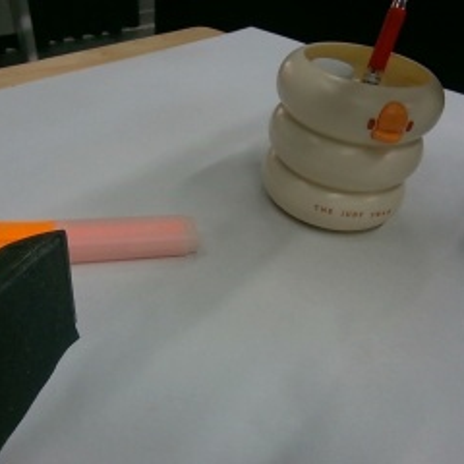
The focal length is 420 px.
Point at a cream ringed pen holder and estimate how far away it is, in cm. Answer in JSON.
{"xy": [348, 136], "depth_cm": 23.7}
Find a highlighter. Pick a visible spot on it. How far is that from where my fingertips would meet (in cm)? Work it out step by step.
Where the fingertips would meet: at (271, 260), depth ≈ 11.4 cm
Highlighter: at (89, 236), depth ≈ 23.4 cm
Forward = object depth - fingertip depth = 23.4 - 11.4 = 12.0 cm
Right of the fingertips ≈ -9.1 cm
Down from the fingertips ≈ -0.5 cm
Distance = √(forward² + right² + down²) = √(12.0² + (-9.1)² + (-0.5)²) = 15.1 cm
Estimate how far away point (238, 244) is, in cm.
26.4
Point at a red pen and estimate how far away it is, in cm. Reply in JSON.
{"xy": [389, 31], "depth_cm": 26.9}
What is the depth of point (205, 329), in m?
0.21
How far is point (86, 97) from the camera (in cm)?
40.1
